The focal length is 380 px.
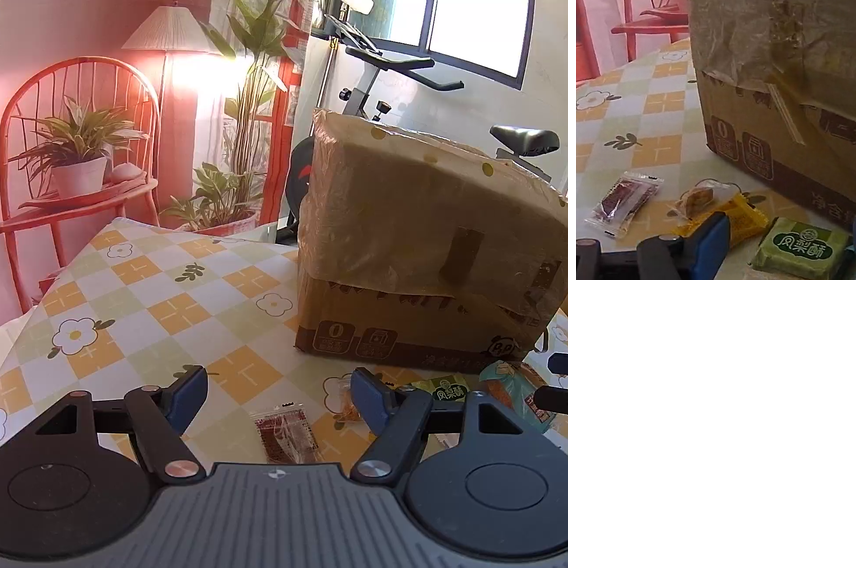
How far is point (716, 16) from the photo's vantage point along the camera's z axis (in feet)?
0.95

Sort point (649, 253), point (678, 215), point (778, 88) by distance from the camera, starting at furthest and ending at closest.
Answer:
point (678, 215)
point (778, 88)
point (649, 253)

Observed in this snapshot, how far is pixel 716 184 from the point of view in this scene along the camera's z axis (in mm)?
363

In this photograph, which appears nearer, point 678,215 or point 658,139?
point 678,215

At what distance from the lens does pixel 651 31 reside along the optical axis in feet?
3.30

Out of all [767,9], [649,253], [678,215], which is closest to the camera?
[649,253]

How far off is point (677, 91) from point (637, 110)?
0.06 metres

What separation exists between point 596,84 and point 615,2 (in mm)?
453

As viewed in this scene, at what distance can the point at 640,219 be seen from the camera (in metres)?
0.34

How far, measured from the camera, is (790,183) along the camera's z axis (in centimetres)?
31.5

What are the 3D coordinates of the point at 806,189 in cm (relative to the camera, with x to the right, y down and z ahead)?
(7.2, 4.0, 30.0)

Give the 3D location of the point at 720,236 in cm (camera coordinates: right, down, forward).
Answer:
(0.1, 3.0, 11.8)

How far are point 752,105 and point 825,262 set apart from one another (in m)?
0.14

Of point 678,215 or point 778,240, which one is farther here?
point 678,215

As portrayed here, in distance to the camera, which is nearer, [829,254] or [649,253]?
[649,253]

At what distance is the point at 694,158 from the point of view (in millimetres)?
402

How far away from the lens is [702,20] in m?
0.31

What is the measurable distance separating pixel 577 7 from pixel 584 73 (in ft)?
0.64

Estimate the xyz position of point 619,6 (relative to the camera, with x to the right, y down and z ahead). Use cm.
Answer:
(-26.9, -34.9, 96.3)

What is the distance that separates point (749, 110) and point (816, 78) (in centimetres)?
8.7

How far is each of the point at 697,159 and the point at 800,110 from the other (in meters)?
0.16

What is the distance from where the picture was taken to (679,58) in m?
0.64

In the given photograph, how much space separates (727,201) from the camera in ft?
1.08
